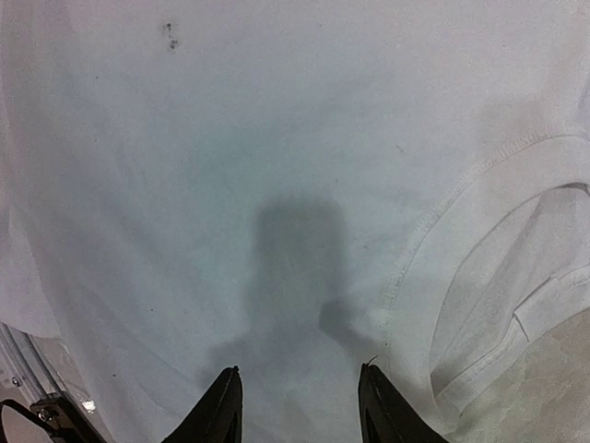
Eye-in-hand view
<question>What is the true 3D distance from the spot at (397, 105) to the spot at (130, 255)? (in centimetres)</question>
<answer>Approx. 15.0 centimetres.</answer>
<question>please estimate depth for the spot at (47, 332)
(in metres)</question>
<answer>Approx. 0.168 metres.</answer>
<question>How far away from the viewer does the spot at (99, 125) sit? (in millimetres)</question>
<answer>Approx. 141 millimetres.</answer>
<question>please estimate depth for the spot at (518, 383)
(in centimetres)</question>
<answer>Approx. 13.9 centimetres.</answer>
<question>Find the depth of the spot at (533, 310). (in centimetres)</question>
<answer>Approx. 13.2 centimetres.</answer>
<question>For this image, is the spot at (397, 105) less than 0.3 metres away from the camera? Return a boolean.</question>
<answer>True</answer>
